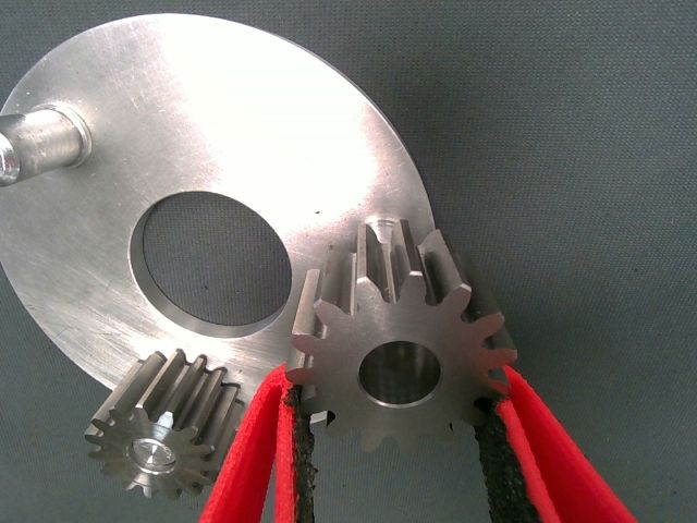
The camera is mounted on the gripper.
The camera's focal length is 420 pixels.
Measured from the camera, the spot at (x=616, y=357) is 5.5 inches away.
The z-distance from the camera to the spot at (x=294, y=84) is 4.1 inches.
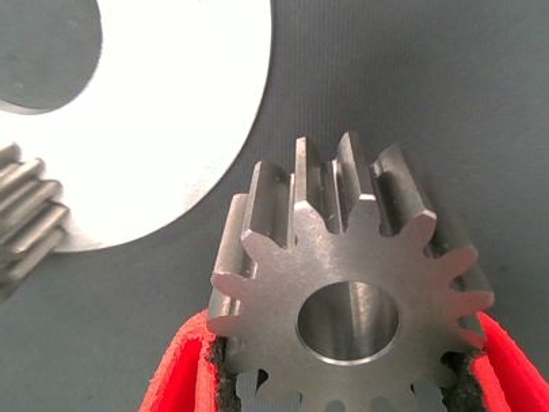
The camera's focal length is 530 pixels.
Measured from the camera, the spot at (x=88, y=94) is 5.6 inches away.
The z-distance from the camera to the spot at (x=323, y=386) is 3.2 inches.
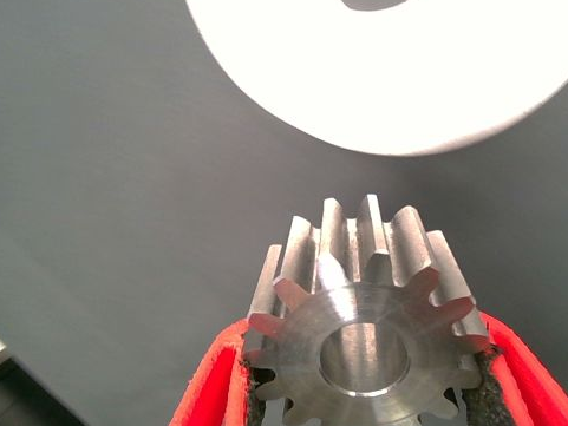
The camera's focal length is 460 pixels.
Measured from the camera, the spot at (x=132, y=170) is 7.8 inches away.
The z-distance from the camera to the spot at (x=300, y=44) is 6.3 inches.
